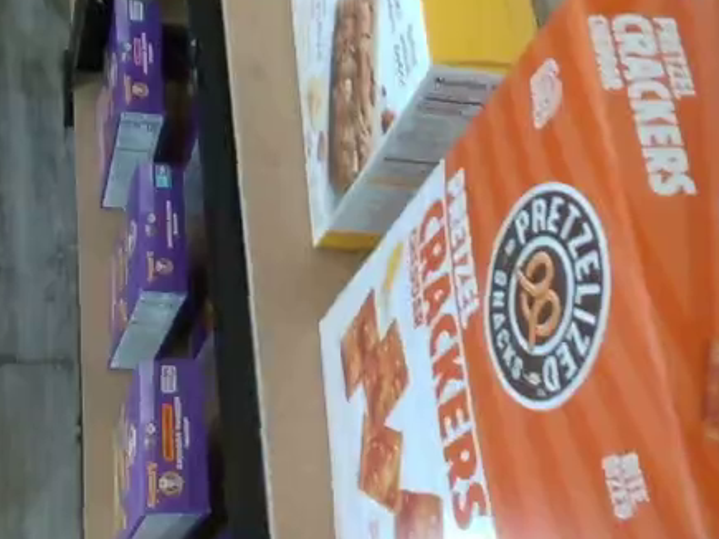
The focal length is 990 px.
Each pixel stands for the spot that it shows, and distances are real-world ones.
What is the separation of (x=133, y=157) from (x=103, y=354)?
0.707 ft

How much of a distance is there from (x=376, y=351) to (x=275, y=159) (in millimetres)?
139

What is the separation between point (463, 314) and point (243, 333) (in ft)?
0.575

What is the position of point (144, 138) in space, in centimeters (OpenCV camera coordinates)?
(-21.6, -13.2, 100.7)

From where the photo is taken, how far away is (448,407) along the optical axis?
29.2 cm

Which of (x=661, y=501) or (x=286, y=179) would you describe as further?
(x=286, y=179)

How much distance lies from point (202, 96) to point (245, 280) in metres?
0.116

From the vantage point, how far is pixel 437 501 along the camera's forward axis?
0.296 meters

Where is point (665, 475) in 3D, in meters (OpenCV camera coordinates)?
(0.061, 0.041, 0.200)

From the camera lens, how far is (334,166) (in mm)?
416

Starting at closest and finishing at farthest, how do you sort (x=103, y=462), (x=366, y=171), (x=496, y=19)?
1. (x=496, y=19)
2. (x=366, y=171)
3. (x=103, y=462)

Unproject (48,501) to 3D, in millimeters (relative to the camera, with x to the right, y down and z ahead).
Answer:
(-330, 246, 1049)

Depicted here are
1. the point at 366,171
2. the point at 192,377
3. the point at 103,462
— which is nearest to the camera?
the point at 366,171

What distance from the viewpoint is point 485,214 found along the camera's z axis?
28.1cm

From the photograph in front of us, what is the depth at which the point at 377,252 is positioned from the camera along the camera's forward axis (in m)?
0.365

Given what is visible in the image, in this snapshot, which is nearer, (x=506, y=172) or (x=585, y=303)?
(x=585, y=303)

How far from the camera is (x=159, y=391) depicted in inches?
33.92

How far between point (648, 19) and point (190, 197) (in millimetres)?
791

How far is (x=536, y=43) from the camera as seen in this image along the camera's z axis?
0.265 metres

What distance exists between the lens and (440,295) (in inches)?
11.96

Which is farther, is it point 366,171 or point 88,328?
point 88,328

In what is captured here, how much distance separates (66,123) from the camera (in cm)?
125.9

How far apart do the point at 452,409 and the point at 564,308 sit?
0.064m
